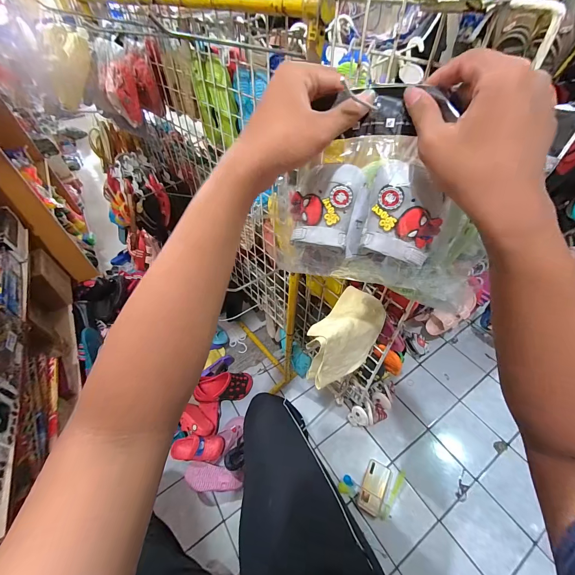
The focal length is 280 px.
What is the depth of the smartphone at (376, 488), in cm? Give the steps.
Edges: (381, 463), (366, 513)
Real size across the line of sight ≈ 18.0 cm
Size in the image = √((381 - 366)² + (513 - 463)²) = 52 px
Distance from the camera = focal length · real size / size in the image = 280 · 18.0 / 52 = 96.9 cm
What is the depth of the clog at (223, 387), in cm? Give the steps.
Edges: (195, 388), (252, 384)
Real size across the line of sight ≈ 23.8 cm
Size in the image = √((252 - 195)² + (388 - 384)²) = 57 px
Distance from the camera = focal length · real size / size in the image = 280 · 23.8 / 57 = 116.9 cm
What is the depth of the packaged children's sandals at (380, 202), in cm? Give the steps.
Edges: (381, 95), (381, 286)
Real size across the line of sight ≈ 20.7 cm
Size in the image = 286 - 95 = 191 px
Distance from the camera = focal length · real size / size in the image = 280 · 20.7 / 191 = 30.3 cm
